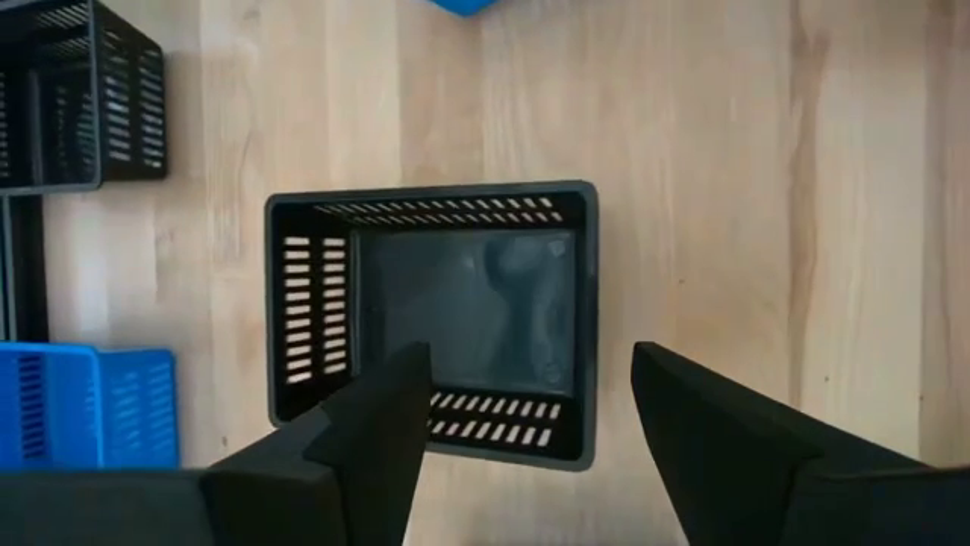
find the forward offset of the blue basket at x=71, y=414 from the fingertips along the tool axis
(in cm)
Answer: 20.1
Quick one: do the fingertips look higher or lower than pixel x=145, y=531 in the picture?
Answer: higher
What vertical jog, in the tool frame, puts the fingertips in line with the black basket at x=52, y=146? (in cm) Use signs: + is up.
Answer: 2.6
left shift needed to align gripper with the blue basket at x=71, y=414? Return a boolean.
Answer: true
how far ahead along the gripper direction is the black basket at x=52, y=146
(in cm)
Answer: 25.6
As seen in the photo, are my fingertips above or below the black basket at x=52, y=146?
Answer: below
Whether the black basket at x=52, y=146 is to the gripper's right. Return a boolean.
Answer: false
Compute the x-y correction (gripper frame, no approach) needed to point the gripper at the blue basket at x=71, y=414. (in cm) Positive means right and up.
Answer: [-31.5, -15.9]
